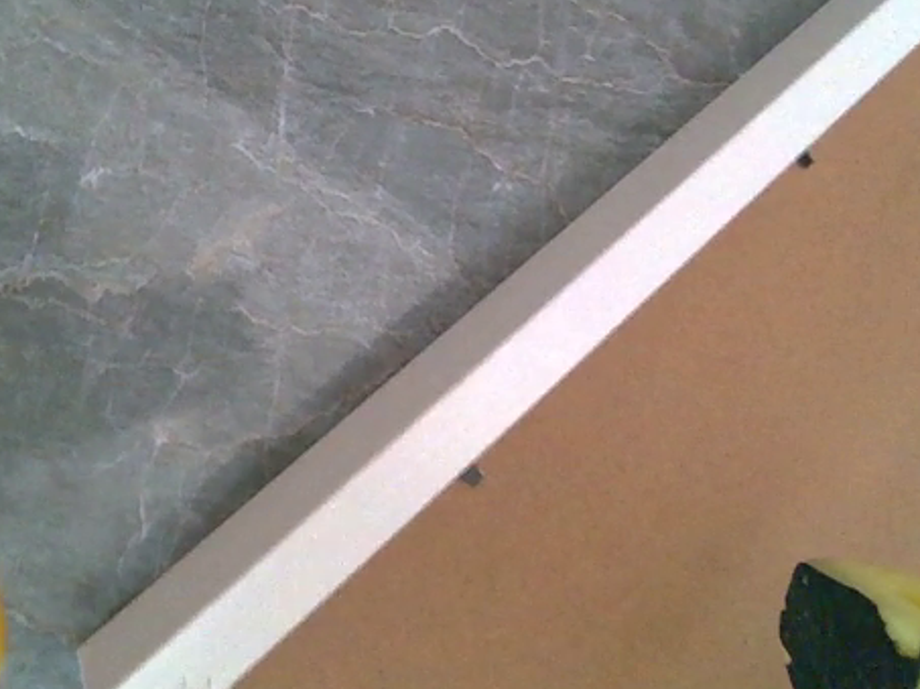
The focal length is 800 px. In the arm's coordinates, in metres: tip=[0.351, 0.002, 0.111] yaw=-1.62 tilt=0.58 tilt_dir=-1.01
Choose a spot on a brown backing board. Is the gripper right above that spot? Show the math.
Brown backing board: at (825, 391)
Where the gripper would land: (187, 412)
Offset right in the image ≈ 0.188 m
Offset up in the image ≈ -0.013 m, after correcting for the viewing angle (in raw pixels, the point is above the landing spot)
Image right, in the arm's axes = (cos(yaw), sin(yaw)) = (cos(-1.62), sin(-1.62)) = (-0.049, -0.999)
Image up, in the arm's axes = (-sin(yaw), cos(yaw)) = (0.999, -0.049)
Move = offset right × image right + offset up × image up = 0.188 × (-0.049, -0.999) + (-0.013) × (0.999, -0.049) = (-0.022, -0.187) m
Goal = tip + move = (0.351, 0.002) + (-0.022, -0.187) = (0.329, -0.185) m
Length of the move = √((-0.022)² + (-0.187)²) = 0.188 m
Lined up (within 0.02 m)? 0.188 ≥ 0.02, so no
